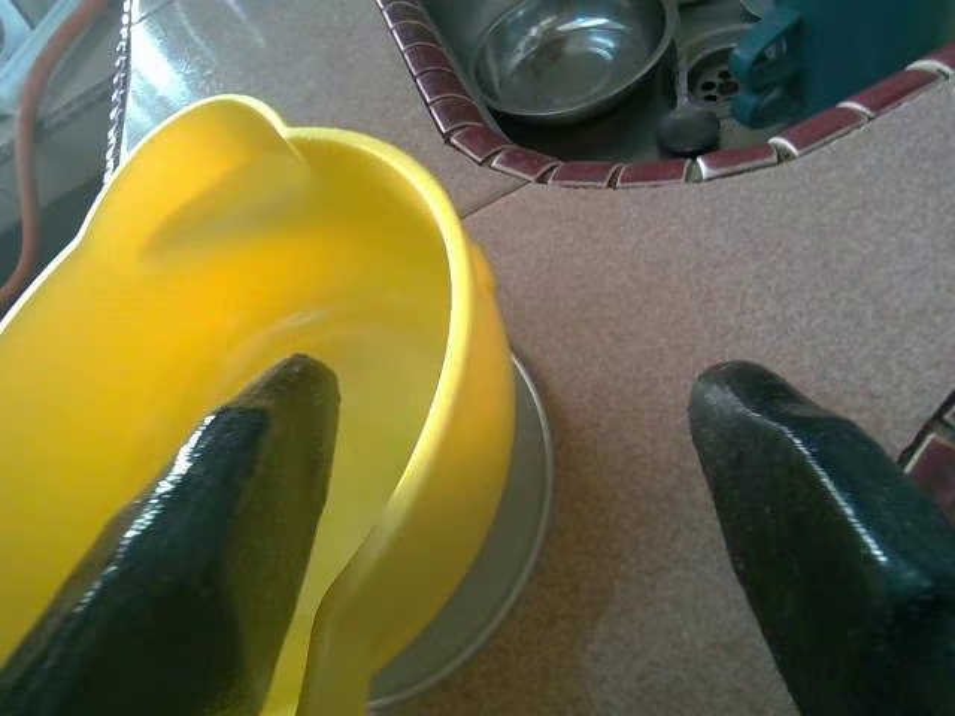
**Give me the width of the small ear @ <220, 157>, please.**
The small ear @ <220, 157>: about 2.4 centimetres.

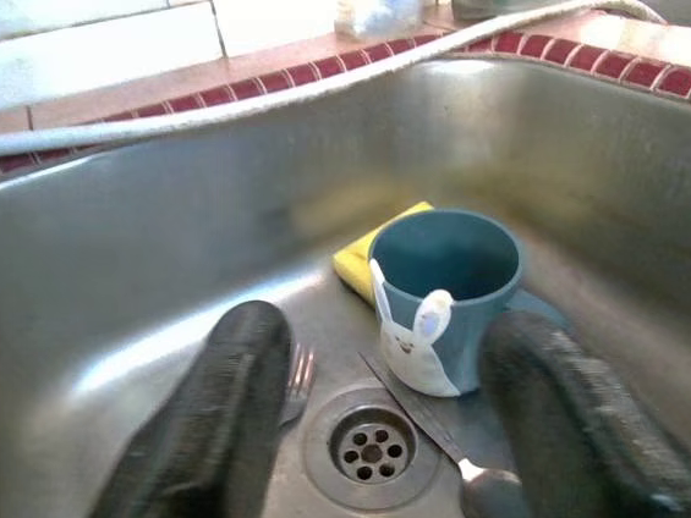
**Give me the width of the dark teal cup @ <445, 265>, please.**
The dark teal cup @ <445, 265>: about 7.2 centimetres.

